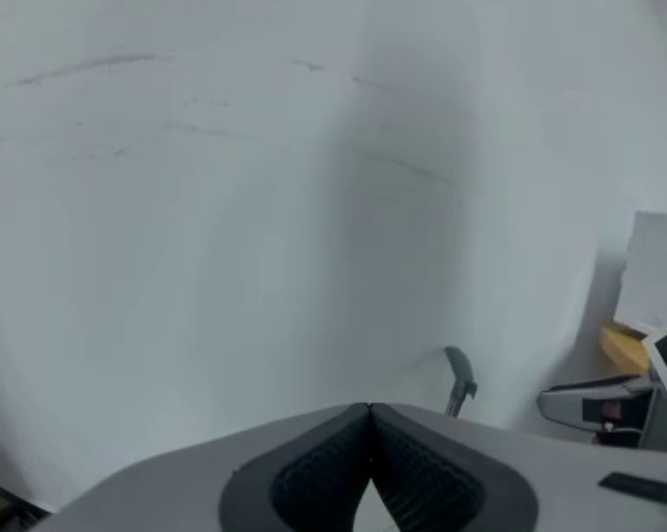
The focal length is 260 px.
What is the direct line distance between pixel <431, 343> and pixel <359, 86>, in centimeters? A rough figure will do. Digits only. 39
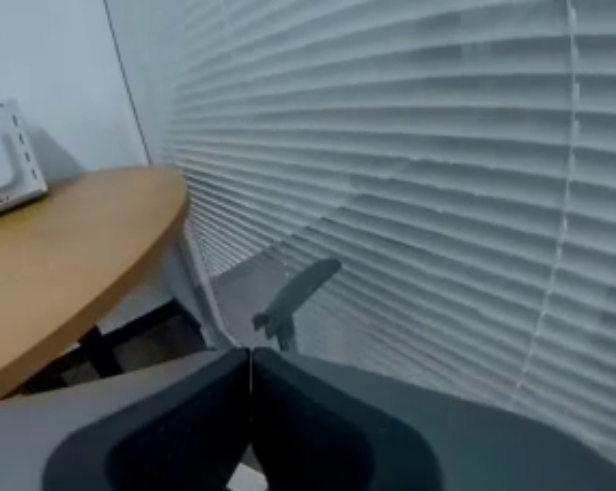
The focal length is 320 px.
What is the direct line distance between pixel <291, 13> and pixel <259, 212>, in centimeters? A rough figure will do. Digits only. 30
